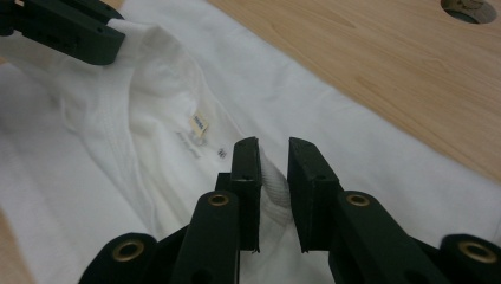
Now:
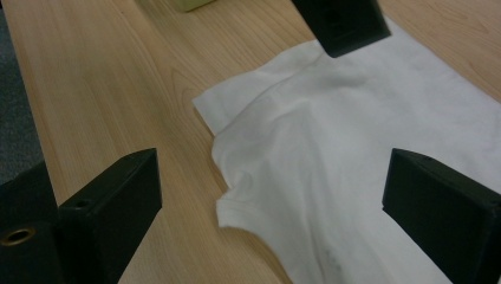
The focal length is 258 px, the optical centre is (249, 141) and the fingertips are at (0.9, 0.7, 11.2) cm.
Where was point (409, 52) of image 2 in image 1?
[197, 14]
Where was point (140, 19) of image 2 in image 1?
out of view
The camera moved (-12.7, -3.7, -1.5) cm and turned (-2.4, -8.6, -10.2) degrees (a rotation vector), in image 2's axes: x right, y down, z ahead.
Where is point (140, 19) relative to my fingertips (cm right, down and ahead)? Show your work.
Match in image 1: out of view, so can't triangulate
Depth by eye ≈ 28.5 cm
Right of the camera ≈ -12.3 cm
Down from the camera ≈ -13.6 cm
Offset = (right, down, depth) - fingertips = (-12.3, -13.6, 28.5) - (0.9, 0.7, 11.2) = (-13.2, -14.3, 17.3) cm
Would the fingertips close on that exact spot? no
